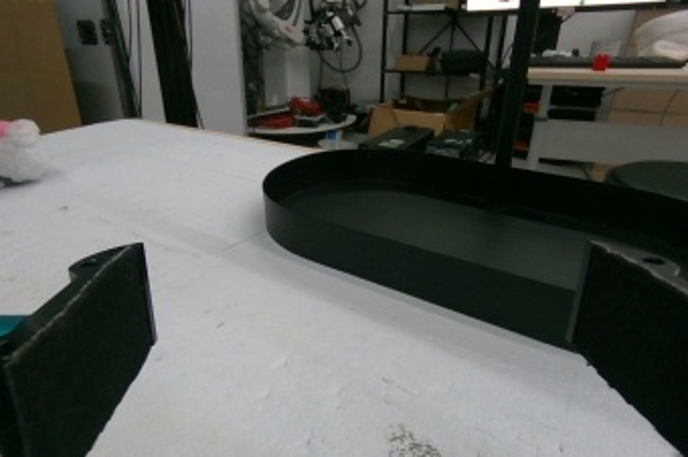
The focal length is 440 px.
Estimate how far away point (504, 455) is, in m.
0.148
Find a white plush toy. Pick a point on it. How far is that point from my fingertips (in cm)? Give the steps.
Where the fingertips would meet: pixel (348, 267), depth ≈ 11.2 cm
White plush toy: pixel (9, 136), depth ≈ 38.5 cm
Forward = object depth − fingertip depth = 38.5 − 11.2 = 27.3 cm
Right of the fingertips ≈ -27.7 cm
Down from the fingertips ≈ -9.9 cm
Total distance = √(forward² + right² + down²) = √(27.3² + (-27.7)² + (-9.9)²) = 40.1 cm
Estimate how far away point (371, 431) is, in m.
0.158
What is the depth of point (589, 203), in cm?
30.0
